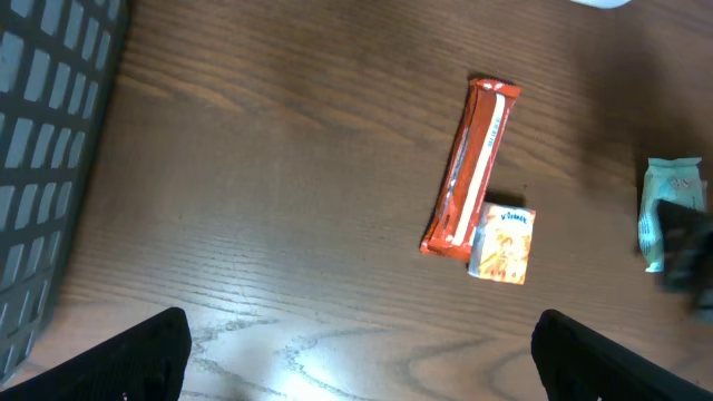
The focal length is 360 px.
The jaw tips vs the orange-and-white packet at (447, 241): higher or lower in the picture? lower
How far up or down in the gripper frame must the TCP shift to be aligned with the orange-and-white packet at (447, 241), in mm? 116 mm down
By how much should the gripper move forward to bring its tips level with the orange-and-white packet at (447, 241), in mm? roughly 227 mm
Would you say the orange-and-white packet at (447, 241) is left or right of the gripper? right
